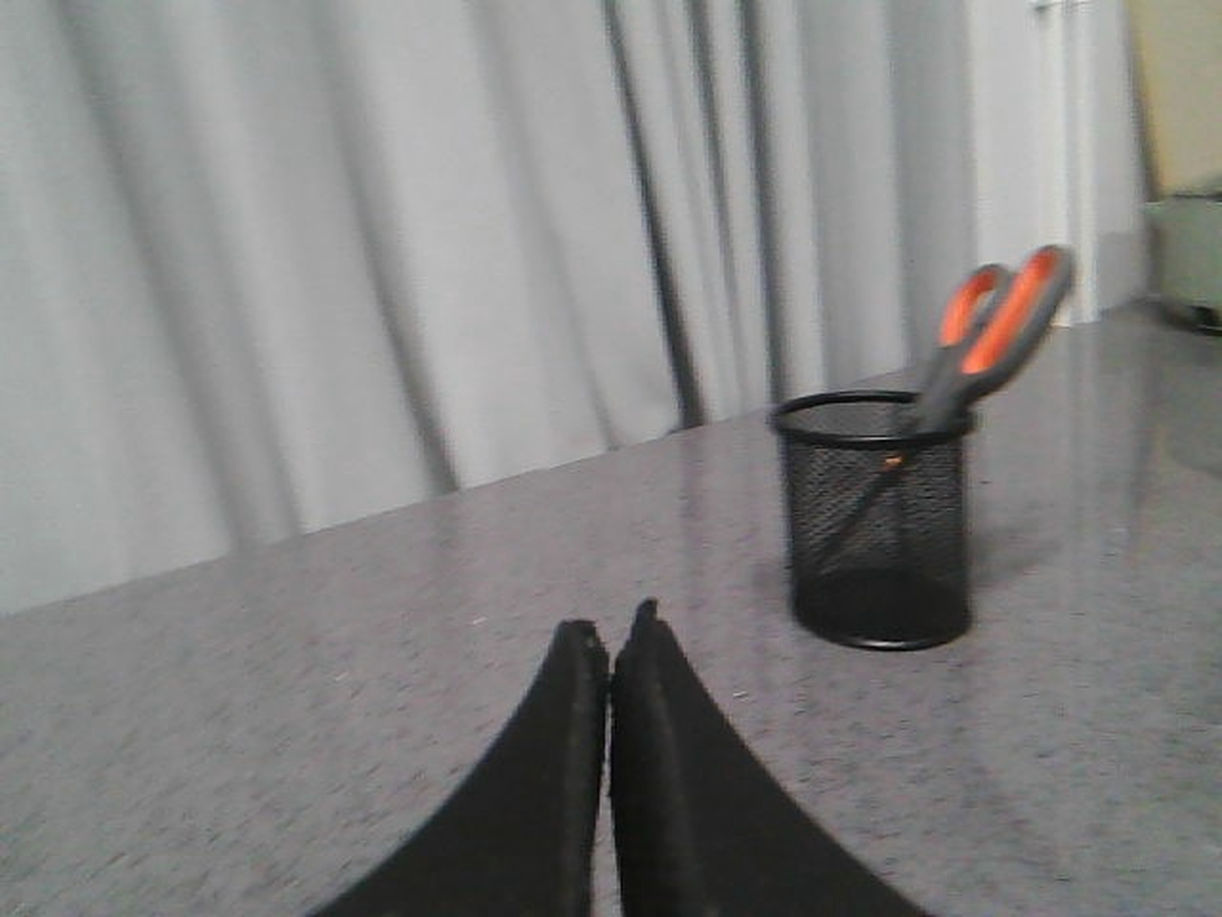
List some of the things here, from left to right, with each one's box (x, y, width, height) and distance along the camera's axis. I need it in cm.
- white curtain: [0, 0, 976, 609]; 55.4 cm
- black mesh pen holder: [771, 390, 203, 260]; 39.9 cm
- orange and gray scissors: [815, 246, 258, 321]; 40.9 cm

